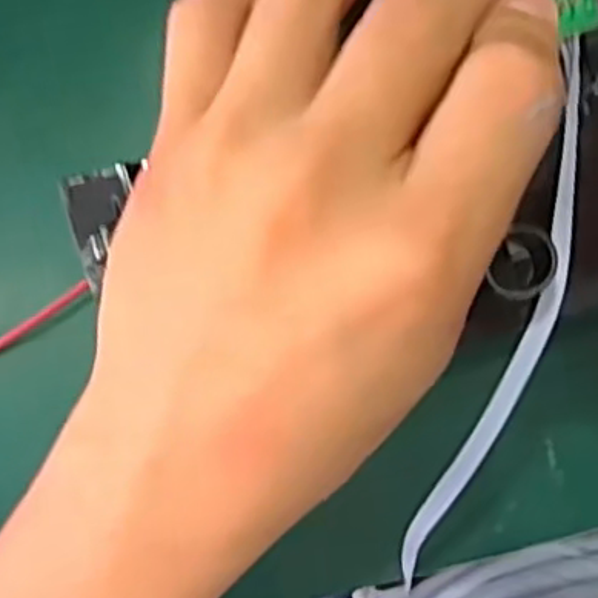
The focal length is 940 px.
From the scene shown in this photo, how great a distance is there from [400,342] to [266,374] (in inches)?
1.03

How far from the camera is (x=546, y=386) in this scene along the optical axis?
355 mm

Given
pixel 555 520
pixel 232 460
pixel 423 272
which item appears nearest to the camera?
pixel 423 272

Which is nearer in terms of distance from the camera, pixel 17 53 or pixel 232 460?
pixel 232 460

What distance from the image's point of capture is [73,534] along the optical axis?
213 millimetres

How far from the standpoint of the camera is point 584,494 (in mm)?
358

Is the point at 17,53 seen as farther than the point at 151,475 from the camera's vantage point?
Yes

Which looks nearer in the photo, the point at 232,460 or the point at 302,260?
the point at 302,260

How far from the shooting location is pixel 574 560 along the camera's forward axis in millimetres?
464

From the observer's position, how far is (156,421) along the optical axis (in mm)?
195

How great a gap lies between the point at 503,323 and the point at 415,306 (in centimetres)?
19.5

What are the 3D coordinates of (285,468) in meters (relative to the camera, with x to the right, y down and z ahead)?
(-0.003, 0.035, 0.190)

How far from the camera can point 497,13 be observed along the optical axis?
0.196m

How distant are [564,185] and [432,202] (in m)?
0.065

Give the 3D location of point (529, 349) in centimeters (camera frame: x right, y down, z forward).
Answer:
(5.6, 1.3, 22.9)

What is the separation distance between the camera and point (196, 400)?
188mm

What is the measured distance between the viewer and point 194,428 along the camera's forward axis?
190 millimetres

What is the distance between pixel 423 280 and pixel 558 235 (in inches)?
2.64

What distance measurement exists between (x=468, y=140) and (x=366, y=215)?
0.022 metres

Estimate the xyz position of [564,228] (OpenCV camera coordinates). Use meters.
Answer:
(0.060, -0.016, 0.219)

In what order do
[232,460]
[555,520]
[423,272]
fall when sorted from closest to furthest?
[423,272] → [232,460] → [555,520]

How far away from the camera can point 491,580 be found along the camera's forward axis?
1.571 ft

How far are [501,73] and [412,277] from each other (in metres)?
0.040
